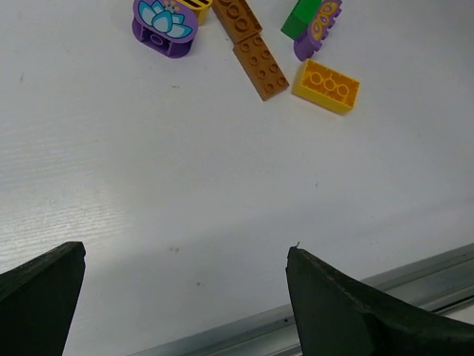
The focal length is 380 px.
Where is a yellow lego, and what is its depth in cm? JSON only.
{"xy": [319, 84], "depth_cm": 38.8}
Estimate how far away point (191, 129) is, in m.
0.37
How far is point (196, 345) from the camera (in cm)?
35.6
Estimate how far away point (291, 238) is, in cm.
38.3
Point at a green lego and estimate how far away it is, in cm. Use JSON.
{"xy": [305, 10], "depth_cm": 37.6}
